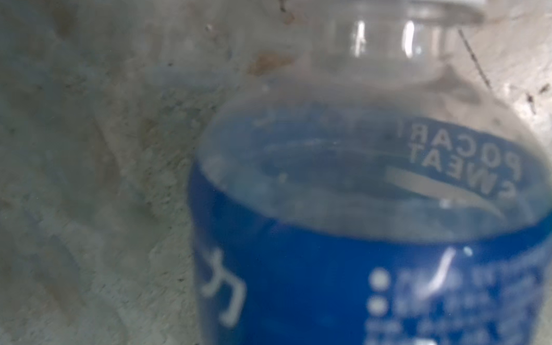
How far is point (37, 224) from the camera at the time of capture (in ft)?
0.45

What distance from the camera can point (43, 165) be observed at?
12.5 cm

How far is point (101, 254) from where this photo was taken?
13.7 cm

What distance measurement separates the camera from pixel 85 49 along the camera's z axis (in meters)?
0.10

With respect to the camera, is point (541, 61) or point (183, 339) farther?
point (183, 339)

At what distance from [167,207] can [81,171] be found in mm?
28

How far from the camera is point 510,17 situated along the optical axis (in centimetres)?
7.4

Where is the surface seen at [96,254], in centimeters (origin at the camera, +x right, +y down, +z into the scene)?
(-5.9, 2.5, 13.7)

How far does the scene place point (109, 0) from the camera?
0.319ft

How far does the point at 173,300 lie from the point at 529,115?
0.428 feet

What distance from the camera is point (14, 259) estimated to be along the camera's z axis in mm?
146

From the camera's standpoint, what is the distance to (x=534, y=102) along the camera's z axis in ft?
0.27

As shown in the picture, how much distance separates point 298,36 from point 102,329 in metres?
0.13

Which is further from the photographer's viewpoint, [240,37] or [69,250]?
[69,250]

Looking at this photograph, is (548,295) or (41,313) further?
(41,313)

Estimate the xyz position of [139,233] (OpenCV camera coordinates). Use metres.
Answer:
(-0.043, 0.018, 0.130)

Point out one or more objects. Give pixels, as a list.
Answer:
- blue-label bottle (365, 276)

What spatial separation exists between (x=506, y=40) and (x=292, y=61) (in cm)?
5.6
